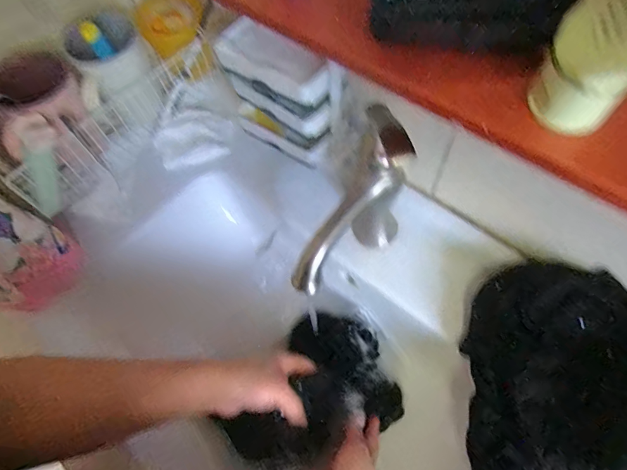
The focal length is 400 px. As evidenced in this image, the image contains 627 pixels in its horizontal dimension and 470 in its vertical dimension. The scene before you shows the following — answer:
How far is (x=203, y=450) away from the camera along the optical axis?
42.3cm

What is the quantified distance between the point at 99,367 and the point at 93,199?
265 mm

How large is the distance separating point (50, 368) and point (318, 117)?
0.329m

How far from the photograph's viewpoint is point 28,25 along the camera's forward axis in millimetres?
445

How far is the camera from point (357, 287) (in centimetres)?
51.6

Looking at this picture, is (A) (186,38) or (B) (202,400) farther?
(A) (186,38)

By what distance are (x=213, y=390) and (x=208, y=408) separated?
1.00 inches

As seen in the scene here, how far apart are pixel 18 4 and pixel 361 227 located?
1.431 feet

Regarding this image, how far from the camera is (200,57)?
49.2cm

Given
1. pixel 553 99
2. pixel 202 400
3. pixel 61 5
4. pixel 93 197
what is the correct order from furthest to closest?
pixel 93 197, pixel 61 5, pixel 202 400, pixel 553 99

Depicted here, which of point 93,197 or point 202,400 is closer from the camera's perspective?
point 202,400

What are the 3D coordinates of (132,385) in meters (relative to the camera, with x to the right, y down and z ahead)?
(-0.159, 0.132, 0.353)

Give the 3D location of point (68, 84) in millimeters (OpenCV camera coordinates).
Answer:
(-249, -153, 410)

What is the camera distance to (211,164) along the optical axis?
0.574 meters

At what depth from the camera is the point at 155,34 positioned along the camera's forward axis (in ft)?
1.481

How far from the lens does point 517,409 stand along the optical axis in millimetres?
387

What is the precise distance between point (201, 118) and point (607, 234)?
52.4 centimetres

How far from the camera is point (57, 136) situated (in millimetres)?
413

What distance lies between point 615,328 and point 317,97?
1.143ft

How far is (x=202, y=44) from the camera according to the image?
478mm

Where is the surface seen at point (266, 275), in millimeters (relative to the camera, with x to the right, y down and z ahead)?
(-67, 58, 577)

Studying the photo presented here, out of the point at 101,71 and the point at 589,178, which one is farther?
the point at 101,71

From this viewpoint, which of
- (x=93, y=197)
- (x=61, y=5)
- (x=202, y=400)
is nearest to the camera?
(x=202, y=400)
